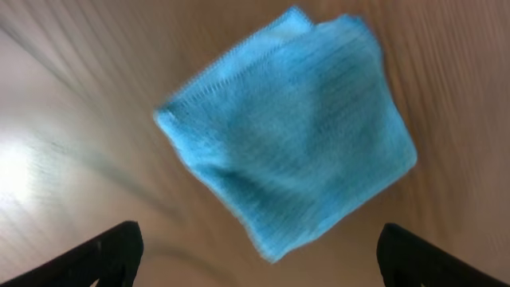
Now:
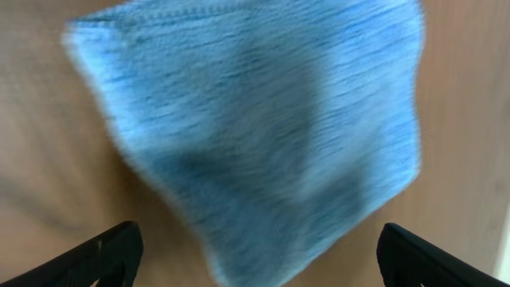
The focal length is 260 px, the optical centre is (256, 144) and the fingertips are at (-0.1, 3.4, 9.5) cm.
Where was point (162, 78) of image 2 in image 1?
[199, 127]
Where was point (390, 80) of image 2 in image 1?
[356, 94]
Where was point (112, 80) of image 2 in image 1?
[177, 134]
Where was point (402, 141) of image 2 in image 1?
[392, 135]
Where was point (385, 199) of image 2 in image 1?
[388, 183]
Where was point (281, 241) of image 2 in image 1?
[292, 216]
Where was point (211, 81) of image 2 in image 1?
[225, 122]
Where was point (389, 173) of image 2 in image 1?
[387, 161]
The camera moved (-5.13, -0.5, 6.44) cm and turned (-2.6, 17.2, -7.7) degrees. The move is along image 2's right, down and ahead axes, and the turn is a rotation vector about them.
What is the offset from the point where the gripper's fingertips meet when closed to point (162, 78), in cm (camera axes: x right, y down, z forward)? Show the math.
Match in image 1: (199, 127)
Lens distortion: small
Corrected for the turn = (199, 127) rotated by (2.6, -17.2, 7.7) degrees = (112, 98)
Disparity in x = 112 − 162 = -50 px
Pixels from centre = 112 − 256 = -144 px
Depth = (focal length × move right − pixels from centre × move ahead) / disparity = (260 × (-5.13) − (-144) × 6.44) / (-50) = (-1333.8 − (-927.36)) / (-50) = -406.44 / (-50) = 8.1 cm
Right of the camera = (x − centre x) × depth / focal length = (162 − 256) × 8.1 / 260 = -2.9 cm
Down from the camera = (y − centre y) × depth / focal length = (78 − 144) × 8.1 / 260 = -2.1 cm
From the fingertips = (right, down, depth) − fingertips = (-2.9, -2.1, 8.1) − (-0.1, 3.4, 9.5) = (-2.8, -5.5, -1.4) cm
Between the fingers? no
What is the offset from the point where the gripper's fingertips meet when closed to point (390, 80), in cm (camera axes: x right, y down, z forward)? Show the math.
Match in image 1: (356, 94)
Lens distortion: small
Corrected for the turn = (356, 94) rotated by (2.6, -17.2, 7.7) degrees = (280, 93)
Disparity in x = 280 − 390 = -110 px
Pixels from centre = 280 − 256 = 24 px
Depth = (focal length × move right − pixels from centre × move ahead) / disparity = (260 × (-5.13) − 24 × 6.44) / (-110) = (-1333.8 − 154.56) / (-110) = -1488.36 / (-110) = 13.5 cm
Right of the camera = (x − centre x) × depth / focal length = (390 − 256) × 13.5 / 260 = 7.0 cm
Down from the camera = (y − centre y) × depth / focal length = (80 − 144) × 13.5 / 260 = -3.3 cm
From the fingertips = (right, down, depth) − fingertips = (7.0, -3.3, 13.5) − (-0.1, 3.4, 9.5) = (7.1, -6.7, 4.0) cm
Between the fingers? no
